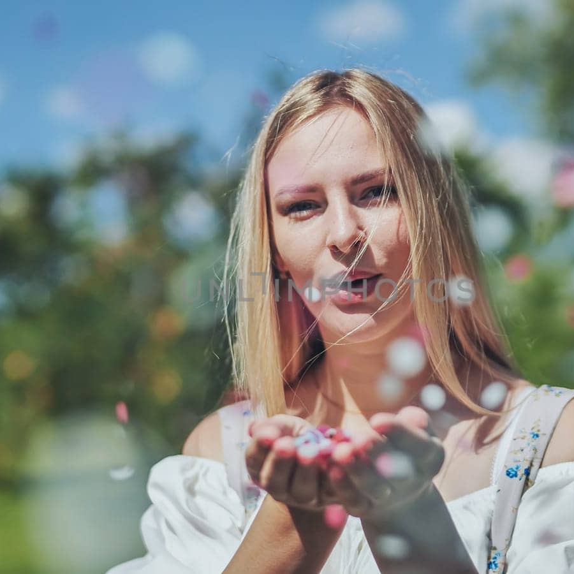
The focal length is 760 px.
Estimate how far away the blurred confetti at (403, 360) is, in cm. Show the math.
Edges: (405, 336), (406, 377)
Actual span ≈ 3.8 cm
Span in the image = √((406 - 405)² + (377 - 336)²) = 41 px
Depth = focal length · actual span / span in the image = 760 · 3.8 / 41 = 70.4 cm
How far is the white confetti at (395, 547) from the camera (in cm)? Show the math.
Edges: (378, 547), (408, 547)
Actual span ≈ 2.1 cm
Span in the image = 408 - 378 = 30 px
Depth = focal length · actual span / span in the image = 760 · 2.1 / 30 = 53.2 cm
